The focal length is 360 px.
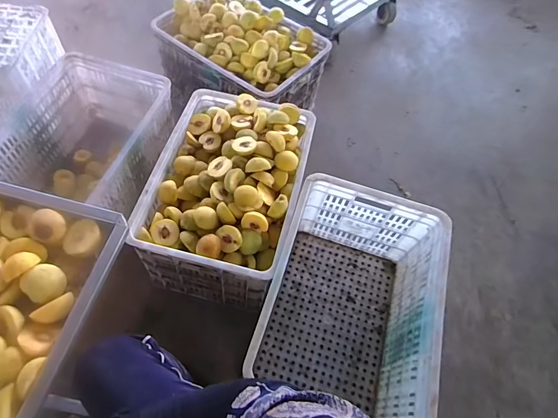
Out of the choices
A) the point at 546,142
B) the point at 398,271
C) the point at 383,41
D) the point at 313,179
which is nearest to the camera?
the point at 313,179

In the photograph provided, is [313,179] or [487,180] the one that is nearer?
[313,179]

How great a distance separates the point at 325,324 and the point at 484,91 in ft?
3.82

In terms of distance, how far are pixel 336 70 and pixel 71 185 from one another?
1.11 meters

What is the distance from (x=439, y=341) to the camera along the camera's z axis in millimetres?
716

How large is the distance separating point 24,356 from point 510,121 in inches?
64.29

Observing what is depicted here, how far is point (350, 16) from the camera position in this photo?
144.2 centimetres

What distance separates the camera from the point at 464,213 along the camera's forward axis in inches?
49.17

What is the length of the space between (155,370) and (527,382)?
36.04 inches

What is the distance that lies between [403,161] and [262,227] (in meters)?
0.77

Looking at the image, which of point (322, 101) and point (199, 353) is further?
point (322, 101)

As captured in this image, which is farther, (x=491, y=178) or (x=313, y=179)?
(x=491, y=178)

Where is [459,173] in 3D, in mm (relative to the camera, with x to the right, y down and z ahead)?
(626, -117, 1350)

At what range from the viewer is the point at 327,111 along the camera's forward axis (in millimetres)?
1420

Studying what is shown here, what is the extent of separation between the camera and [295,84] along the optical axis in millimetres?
1138

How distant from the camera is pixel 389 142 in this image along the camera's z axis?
137.5 centimetres

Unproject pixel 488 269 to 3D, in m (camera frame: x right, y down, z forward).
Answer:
(0.599, 0.181, 1.101)

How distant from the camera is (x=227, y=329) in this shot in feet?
3.06

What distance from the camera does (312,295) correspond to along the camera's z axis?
100.9 centimetres

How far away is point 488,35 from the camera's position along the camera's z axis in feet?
5.69

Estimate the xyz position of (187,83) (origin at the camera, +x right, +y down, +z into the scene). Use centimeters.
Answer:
(-31.2, -41.5, 121.4)

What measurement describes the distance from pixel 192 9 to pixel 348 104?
65.8cm

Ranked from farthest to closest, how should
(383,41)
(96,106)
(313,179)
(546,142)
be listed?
(383,41), (546,142), (96,106), (313,179)
